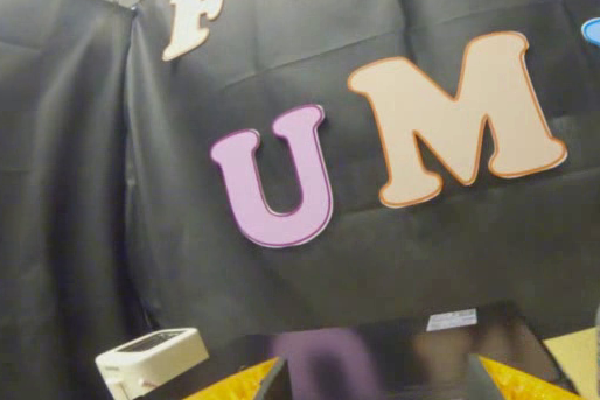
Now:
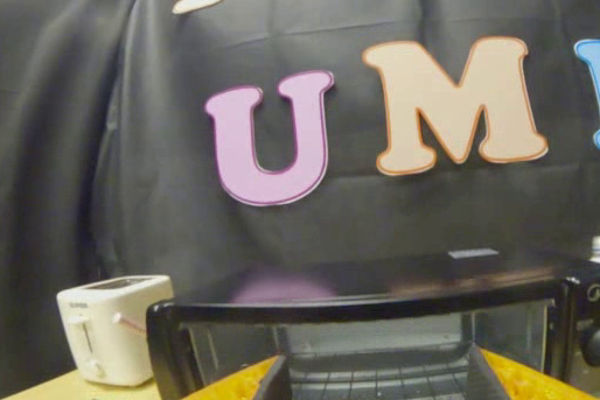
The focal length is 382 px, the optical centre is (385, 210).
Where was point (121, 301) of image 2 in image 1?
[148, 363]
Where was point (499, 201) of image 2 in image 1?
[519, 219]
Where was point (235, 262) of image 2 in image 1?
[263, 306]
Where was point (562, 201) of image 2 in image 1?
[590, 209]
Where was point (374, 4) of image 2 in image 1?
[354, 19]
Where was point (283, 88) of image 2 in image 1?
[277, 127]
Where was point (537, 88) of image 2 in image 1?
[546, 84]
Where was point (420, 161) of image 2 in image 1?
[425, 189]
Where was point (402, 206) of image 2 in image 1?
[417, 236]
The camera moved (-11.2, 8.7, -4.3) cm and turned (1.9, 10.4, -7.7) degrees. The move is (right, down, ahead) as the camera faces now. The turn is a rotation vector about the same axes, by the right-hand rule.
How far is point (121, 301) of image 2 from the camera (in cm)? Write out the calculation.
In image 1: (148, 363)
Lens distortion: too large to triangulate
Estimated depth ~ 41.6 cm
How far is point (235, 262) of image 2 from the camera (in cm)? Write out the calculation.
In image 1: (263, 306)
Lens distortion: too large to triangulate
Estimated depth ~ 77.0 cm
